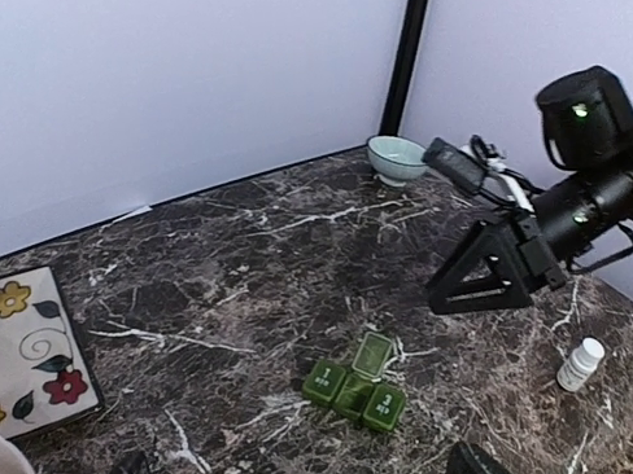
Estimate the distance between the camera and the surface at 256,400. I need it in centimeters. Answer: 37.6 centimetres
Estimate the distance between the camera and the surface at 186,386. I need it in centimeters. Answer: 37.4 centimetres
Estimate the distance between the camera and the surface at 335,364. I need it in centimeters. Answer: 39.3 centimetres
Estimate the distance between the camera and the surface at 477,25. I need it in centimeters. Answer: 72.1 centimetres
Estimate the distance between the camera and the surface at 583,136. I need it in centimeters. Answer: 27.7 centimetres
Estimate the distance between the camera and the surface at 304,420. I need it in centimeters. Answer: 36.7 centimetres
